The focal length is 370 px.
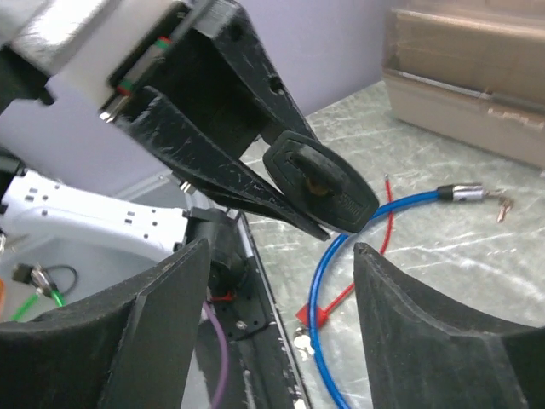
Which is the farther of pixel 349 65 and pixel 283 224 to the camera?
pixel 349 65

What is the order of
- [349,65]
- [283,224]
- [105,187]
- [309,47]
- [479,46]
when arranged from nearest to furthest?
[479,46] < [283,224] < [309,47] < [349,65] < [105,187]

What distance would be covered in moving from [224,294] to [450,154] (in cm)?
41.6

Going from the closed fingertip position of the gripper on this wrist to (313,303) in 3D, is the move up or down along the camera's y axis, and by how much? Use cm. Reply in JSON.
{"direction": "down", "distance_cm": 11.4}

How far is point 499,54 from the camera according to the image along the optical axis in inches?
16.89

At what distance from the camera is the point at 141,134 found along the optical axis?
0.155m

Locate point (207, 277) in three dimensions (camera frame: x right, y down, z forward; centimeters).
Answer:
(-2.5, 2.8, 14.4)

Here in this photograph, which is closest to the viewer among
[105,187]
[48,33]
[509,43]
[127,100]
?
[48,33]

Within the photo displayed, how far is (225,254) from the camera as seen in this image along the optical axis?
1.557 feet

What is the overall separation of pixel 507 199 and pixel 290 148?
1.539ft

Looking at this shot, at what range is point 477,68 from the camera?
1.524 feet

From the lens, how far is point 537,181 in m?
0.505

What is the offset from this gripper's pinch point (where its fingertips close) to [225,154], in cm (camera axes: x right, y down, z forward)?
(-2.6, -4.2, 3.1)

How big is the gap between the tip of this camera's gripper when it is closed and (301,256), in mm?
423

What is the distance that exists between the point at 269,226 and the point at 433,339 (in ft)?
1.831

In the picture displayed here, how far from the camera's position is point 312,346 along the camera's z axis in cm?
46.7

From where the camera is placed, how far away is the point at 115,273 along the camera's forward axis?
2.172 ft

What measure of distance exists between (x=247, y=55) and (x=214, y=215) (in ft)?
1.103

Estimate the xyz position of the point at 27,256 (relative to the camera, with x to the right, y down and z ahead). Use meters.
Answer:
(-0.487, 0.104, 0.760)

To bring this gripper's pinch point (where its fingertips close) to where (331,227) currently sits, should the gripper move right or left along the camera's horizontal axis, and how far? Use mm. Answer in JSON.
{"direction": "right", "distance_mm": 25}

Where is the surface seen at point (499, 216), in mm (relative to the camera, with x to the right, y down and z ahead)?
(318, 17, 498)

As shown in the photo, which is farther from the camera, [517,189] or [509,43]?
[517,189]

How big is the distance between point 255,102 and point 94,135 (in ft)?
1.859

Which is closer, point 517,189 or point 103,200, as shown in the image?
point 103,200

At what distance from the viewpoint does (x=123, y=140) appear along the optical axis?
0.685 m

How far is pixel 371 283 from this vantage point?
4.17 inches

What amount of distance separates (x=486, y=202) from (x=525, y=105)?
0.469 feet
